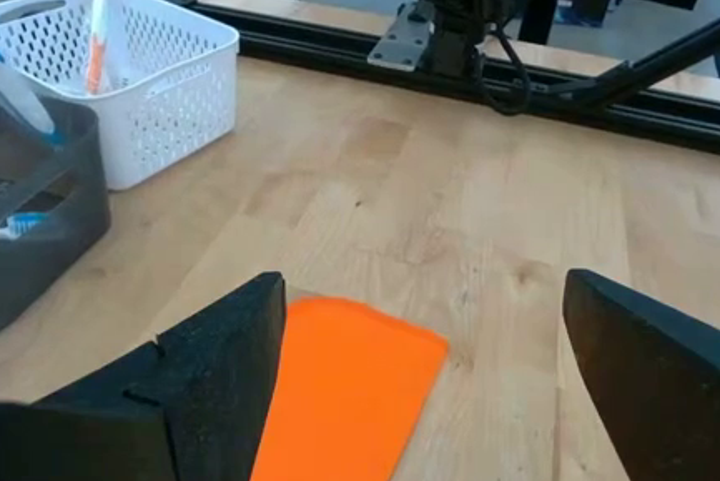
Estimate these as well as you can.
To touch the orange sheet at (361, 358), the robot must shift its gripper two centimetres to the left, thirteen centimetres down and sixteen centimetres forward.
